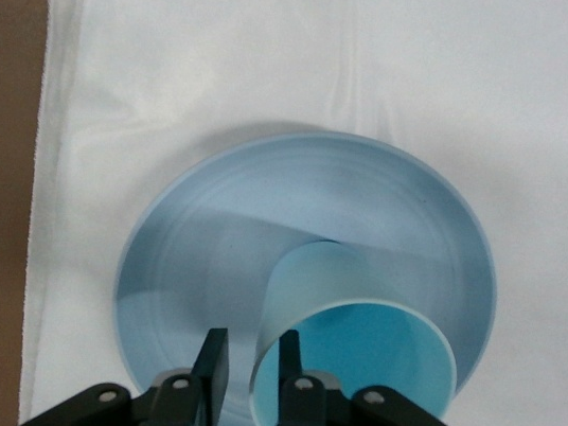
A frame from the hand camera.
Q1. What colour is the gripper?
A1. The gripper is black.

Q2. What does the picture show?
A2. A robot gripper is at a light blue cup resting on a blue plate, which sits on a white cloth with a brown surface at the left edge.

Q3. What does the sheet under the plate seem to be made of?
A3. It seems to be made of fabric.

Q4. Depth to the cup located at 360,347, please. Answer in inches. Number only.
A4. 8

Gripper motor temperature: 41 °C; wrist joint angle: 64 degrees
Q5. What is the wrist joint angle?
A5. The wrist joint angle is 64 degrees.

